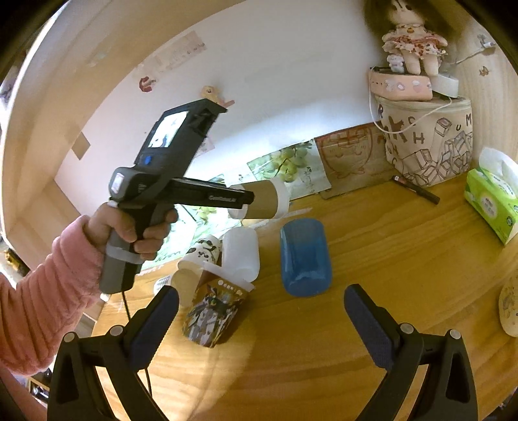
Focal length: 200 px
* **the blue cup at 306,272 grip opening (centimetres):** 6.4
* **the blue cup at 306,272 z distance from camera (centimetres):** 23.5
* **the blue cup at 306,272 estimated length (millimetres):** 110
